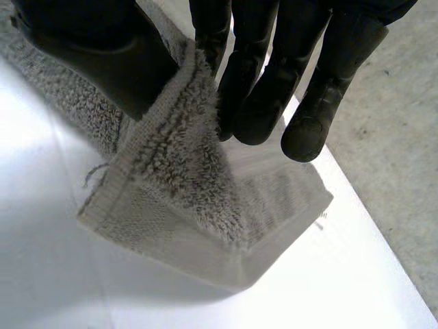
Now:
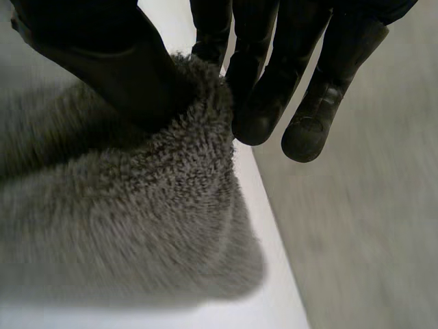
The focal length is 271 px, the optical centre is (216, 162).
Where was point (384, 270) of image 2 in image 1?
[437, 131]
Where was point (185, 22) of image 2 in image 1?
out of view
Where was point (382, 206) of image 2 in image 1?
[424, 64]
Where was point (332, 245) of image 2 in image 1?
[374, 123]
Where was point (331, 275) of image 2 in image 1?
[379, 154]
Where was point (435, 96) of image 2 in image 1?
out of view
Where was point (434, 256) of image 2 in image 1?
out of view
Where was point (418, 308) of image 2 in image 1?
out of view
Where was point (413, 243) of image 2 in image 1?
out of view
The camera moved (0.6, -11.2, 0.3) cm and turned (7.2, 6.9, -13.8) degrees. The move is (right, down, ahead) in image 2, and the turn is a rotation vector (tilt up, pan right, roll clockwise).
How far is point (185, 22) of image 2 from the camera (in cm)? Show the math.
Same point in image 1: out of view, so can't triangulate
Estimated depth ~ 61.8 cm
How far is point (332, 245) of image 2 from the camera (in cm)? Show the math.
Same point in image 1: (374, 123)
Lens distortion: small
With the camera's turn undone = (374, 123) rotated by (-7.2, -6.9, 13.8) degrees = (333, 191)
Shift in y = 191 - 245 = -54 px
Pixels from centre = 191 - 162 = 29 px
Depth = (focal length * move down - pixels from centre * move ahead) / shift = (271 * (-11.2) - 29 * 0.3) / (-54) = (-3035.2 - 8.7) / (-54) = -3043.9 / (-54) = 56.4 cm
